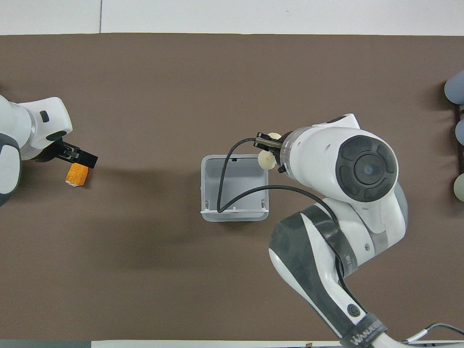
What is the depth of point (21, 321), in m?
0.812
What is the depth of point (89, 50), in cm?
89.1
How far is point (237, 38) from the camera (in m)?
0.893
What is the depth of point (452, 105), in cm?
86.1
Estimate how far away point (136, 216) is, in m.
0.846
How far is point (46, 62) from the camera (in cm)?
88.9
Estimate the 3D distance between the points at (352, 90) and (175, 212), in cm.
56.7
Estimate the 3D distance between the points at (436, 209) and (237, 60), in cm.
64.8
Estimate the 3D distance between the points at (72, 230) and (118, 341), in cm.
29.7
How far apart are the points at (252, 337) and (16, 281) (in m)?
0.598
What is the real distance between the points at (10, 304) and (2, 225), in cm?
19.6
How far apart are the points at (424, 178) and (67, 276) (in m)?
0.931
